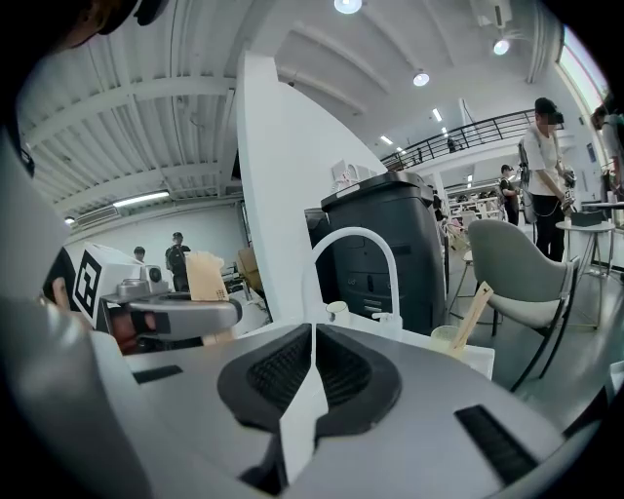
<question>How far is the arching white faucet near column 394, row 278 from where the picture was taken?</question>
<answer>~0.294 m</answer>
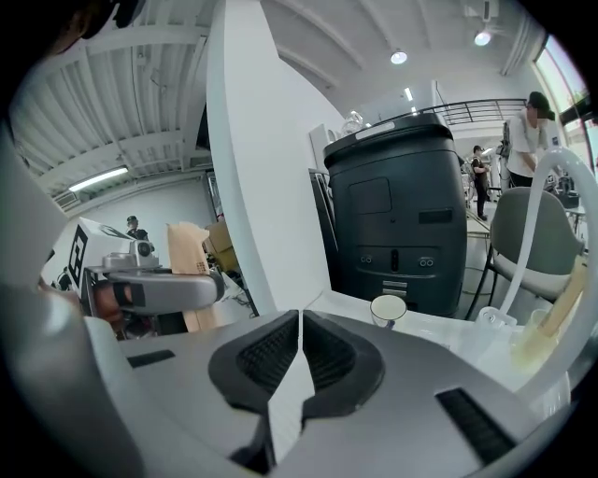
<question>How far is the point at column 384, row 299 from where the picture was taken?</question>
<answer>~0.285 m</answer>
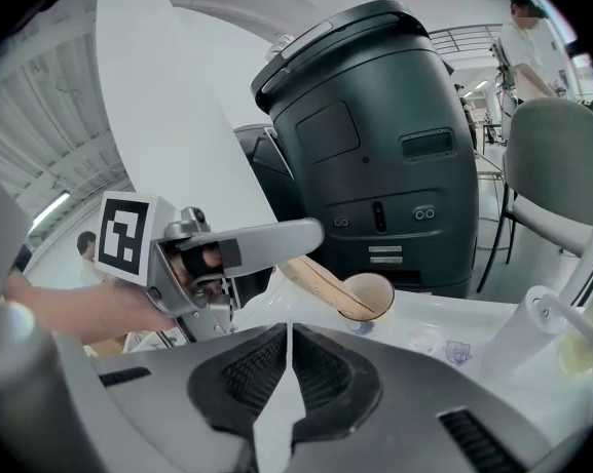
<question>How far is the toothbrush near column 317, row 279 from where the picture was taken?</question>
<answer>~0.151 m</answer>
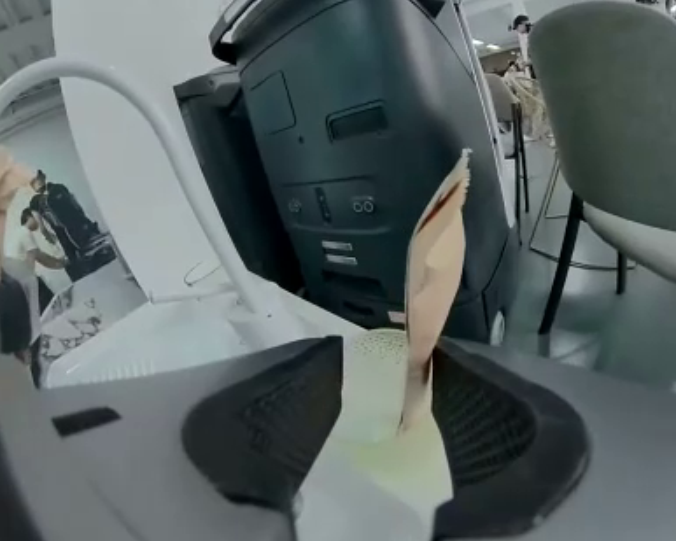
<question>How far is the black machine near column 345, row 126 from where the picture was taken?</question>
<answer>~0.429 m</answer>
